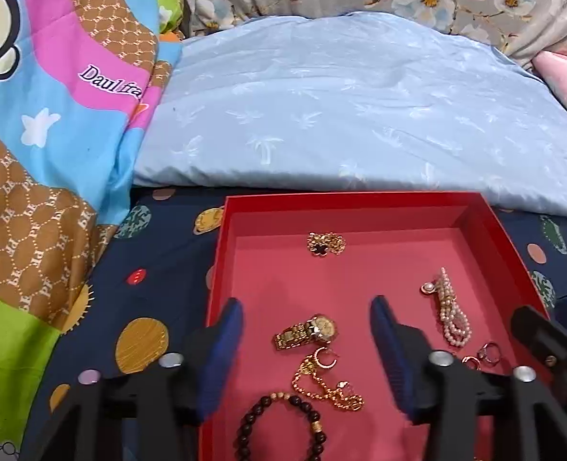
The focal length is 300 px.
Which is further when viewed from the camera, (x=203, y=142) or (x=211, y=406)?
(x=203, y=142)

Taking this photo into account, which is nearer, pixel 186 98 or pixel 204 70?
pixel 186 98

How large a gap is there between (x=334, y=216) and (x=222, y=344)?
184 millimetres

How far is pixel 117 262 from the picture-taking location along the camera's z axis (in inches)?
10.25

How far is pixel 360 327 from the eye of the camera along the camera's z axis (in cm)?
21.0

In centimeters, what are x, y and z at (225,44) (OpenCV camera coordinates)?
(-15.2, -45.4, 61.8)

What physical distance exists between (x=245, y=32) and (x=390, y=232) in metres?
0.729

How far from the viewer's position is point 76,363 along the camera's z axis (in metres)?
0.187

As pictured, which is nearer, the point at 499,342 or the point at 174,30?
the point at 499,342

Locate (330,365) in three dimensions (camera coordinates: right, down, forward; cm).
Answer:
(3.1, 9.4, 18.9)

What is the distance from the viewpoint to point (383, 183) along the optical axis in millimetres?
278

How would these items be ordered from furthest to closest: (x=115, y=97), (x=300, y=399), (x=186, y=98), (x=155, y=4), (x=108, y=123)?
(x=155, y=4)
(x=186, y=98)
(x=115, y=97)
(x=108, y=123)
(x=300, y=399)

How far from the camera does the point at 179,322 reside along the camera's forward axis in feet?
0.712

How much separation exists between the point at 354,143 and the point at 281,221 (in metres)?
0.133

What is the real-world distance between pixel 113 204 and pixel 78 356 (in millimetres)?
166

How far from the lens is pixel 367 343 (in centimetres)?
20.1

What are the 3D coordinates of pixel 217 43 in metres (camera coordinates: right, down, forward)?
(-0.174, -0.468, 0.627)

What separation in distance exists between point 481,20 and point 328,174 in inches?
38.40

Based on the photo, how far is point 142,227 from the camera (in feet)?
0.959

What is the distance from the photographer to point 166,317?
0.220m

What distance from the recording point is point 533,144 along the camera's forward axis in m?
0.350

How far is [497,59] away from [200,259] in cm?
110.6

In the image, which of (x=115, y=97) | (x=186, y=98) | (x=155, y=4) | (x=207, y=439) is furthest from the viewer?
(x=155, y=4)
